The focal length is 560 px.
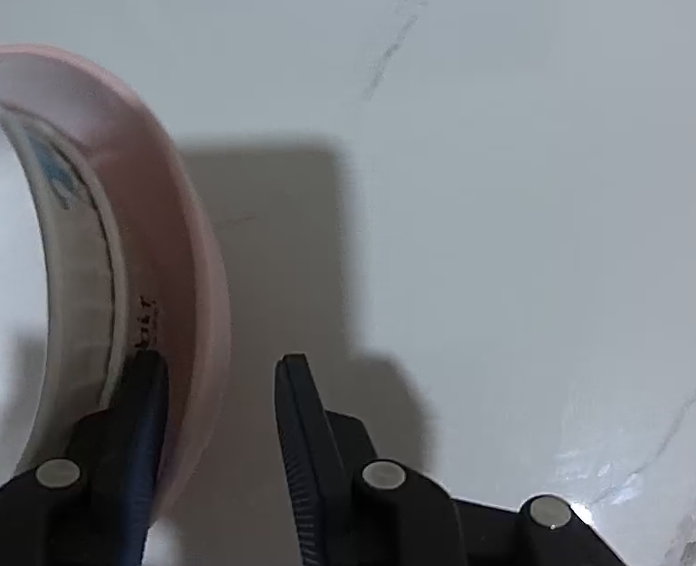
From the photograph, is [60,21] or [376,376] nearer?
[376,376]

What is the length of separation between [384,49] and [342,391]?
125 millimetres

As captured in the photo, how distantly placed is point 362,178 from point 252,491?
0.113m

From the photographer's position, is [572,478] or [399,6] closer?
[572,478]

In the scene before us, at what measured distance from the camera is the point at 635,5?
0.618 ft

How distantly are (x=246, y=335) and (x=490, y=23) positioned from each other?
14.8 centimetres

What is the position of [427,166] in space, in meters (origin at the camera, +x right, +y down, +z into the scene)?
(0.028, -0.039, 0.188)

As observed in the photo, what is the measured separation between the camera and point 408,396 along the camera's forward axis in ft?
0.576

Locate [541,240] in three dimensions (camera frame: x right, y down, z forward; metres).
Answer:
(0.066, -0.013, 0.179)

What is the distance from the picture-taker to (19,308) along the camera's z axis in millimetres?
150

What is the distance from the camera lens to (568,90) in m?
0.186

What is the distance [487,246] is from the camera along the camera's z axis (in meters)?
0.181

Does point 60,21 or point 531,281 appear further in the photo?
point 60,21

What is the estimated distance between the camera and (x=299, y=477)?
0.093 m

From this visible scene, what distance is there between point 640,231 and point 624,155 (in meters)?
0.028

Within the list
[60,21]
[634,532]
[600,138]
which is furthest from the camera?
[60,21]

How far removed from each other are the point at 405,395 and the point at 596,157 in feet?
0.345

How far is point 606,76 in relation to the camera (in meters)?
0.186

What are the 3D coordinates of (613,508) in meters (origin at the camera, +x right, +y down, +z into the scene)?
(0.093, 0.076, 0.161)

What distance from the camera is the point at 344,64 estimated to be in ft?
0.650

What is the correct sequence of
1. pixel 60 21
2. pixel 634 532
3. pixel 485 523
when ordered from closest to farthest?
pixel 485 523 < pixel 634 532 < pixel 60 21

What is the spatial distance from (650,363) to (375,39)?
15.4 centimetres

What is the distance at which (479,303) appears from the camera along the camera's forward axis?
0.585 ft
